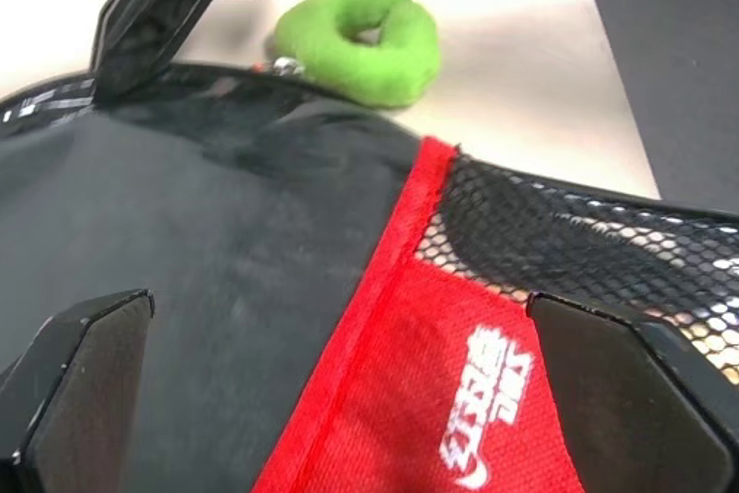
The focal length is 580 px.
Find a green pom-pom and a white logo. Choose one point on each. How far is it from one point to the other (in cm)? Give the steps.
Green pom-pom: pixel (385, 75), depth ≈ 21.8 cm
White logo: pixel (494, 375), depth ≈ 13.7 cm
Offset across the image ≈ 9.9 cm
Depth offset = 21.8 − 13.7 = 8.1 cm
Total distance = √(offset across the image² + depth offset²) = √(9.9² + 8.1²) = 12.8 cm
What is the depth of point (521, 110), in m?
0.227
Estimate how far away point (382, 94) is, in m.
0.220
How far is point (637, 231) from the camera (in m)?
0.164
